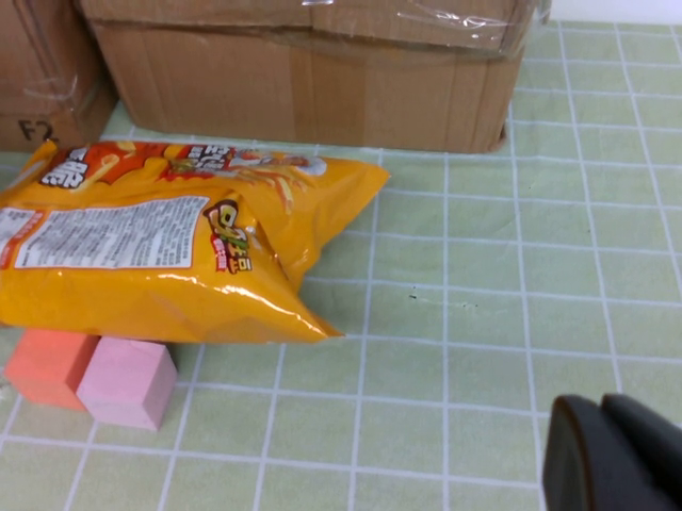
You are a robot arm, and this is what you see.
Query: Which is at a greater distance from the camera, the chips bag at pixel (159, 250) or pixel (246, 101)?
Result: Pixel (246, 101).
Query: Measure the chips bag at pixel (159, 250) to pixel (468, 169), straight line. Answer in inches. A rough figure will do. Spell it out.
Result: Nine inches.
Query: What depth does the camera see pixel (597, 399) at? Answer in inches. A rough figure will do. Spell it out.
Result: Fourteen inches.
